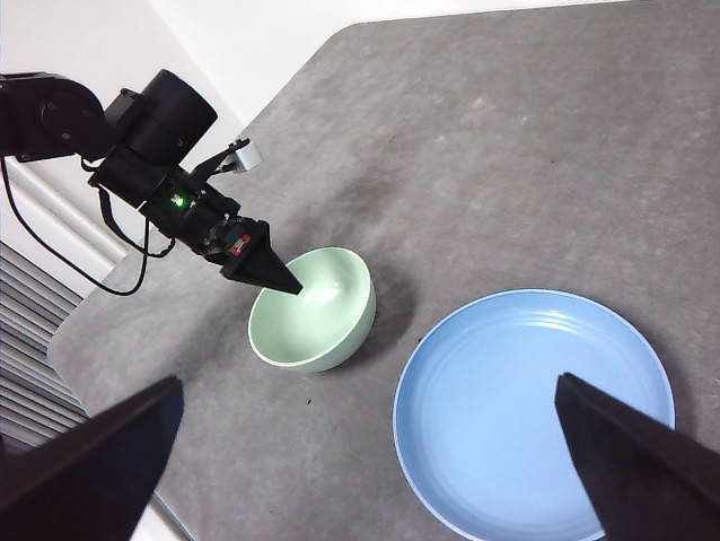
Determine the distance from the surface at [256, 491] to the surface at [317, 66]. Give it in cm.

approximately 74.7 centimeters

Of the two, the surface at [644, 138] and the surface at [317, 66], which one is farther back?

the surface at [317, 66]

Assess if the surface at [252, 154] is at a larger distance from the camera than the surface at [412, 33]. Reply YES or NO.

NO

